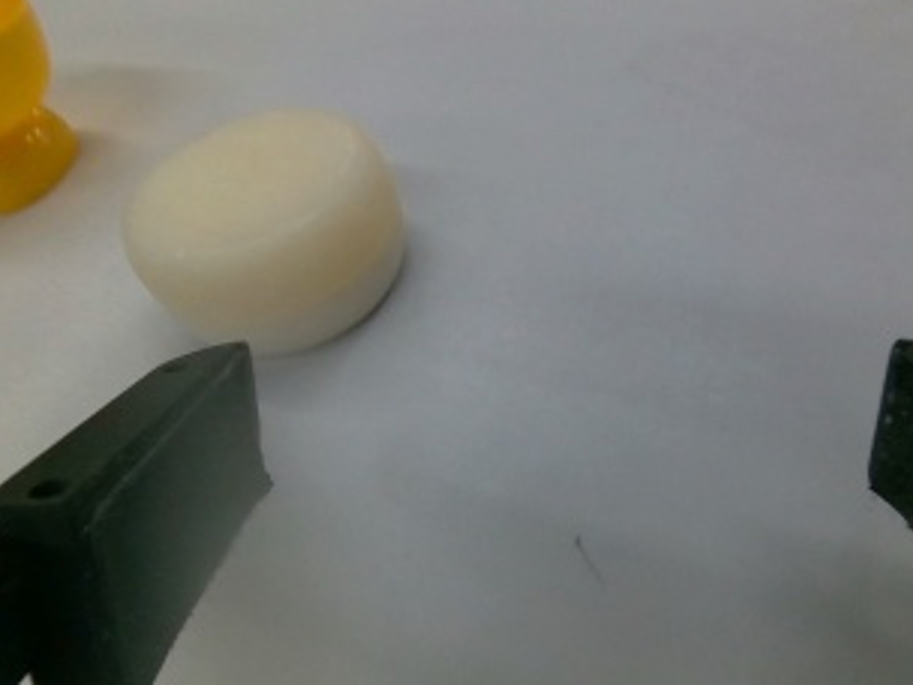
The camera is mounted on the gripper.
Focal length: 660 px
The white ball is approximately 6 cm in width.
